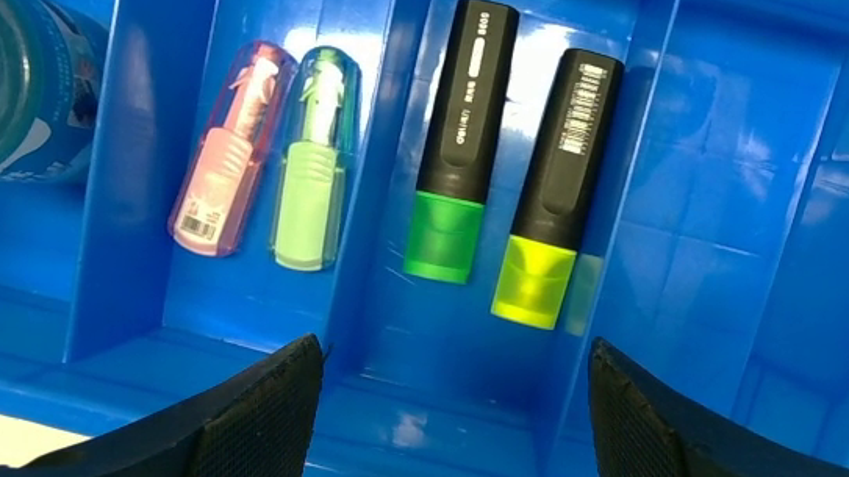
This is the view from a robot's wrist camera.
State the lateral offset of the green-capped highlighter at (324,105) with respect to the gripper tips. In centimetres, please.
Left: 5.3 cm
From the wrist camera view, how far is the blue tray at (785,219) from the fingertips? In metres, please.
0.166 m
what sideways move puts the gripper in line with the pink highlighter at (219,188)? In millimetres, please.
Left: 93 mm
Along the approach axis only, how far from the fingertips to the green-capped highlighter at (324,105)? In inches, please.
4.6 in
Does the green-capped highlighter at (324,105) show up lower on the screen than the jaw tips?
No
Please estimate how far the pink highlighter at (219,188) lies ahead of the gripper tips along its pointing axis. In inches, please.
3.7 in
